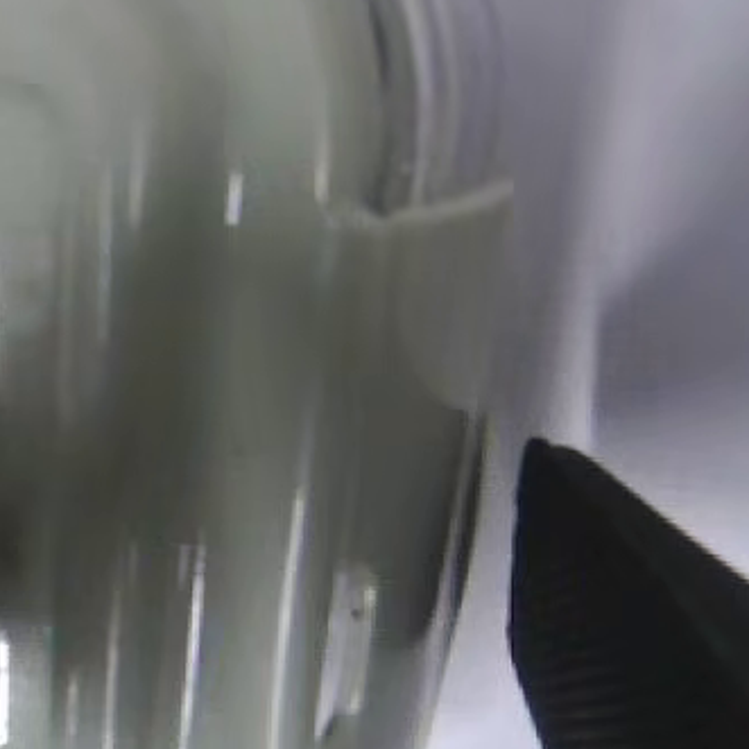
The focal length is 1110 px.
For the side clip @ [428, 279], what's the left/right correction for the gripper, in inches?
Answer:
right 0.7 inches
